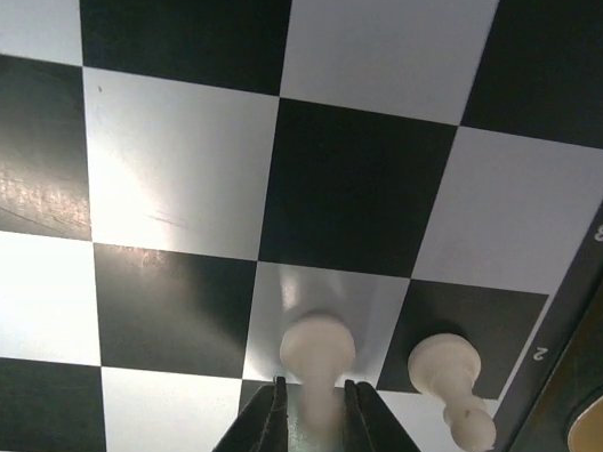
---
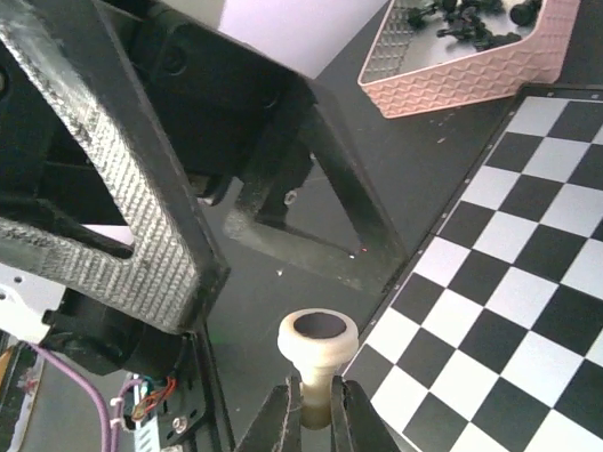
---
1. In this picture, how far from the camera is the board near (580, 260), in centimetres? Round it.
The board near (580, 260) sits about 26 cm away.
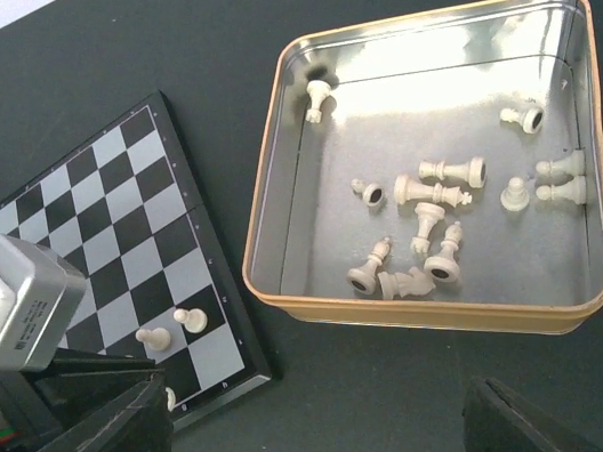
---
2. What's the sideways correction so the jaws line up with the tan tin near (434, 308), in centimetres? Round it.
I'd say 6 cm to the right.
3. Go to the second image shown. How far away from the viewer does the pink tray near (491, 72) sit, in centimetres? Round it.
About 35 cm.
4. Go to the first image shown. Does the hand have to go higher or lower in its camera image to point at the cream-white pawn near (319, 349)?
I'd say up.
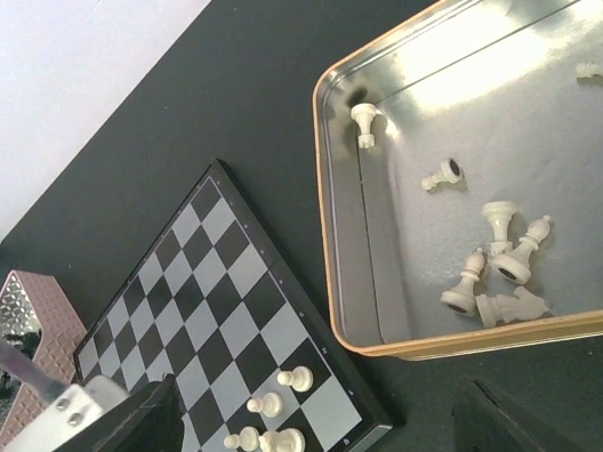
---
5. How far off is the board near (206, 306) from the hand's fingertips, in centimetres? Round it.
It measures 28 cm.
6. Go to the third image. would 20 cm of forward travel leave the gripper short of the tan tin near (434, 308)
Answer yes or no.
No
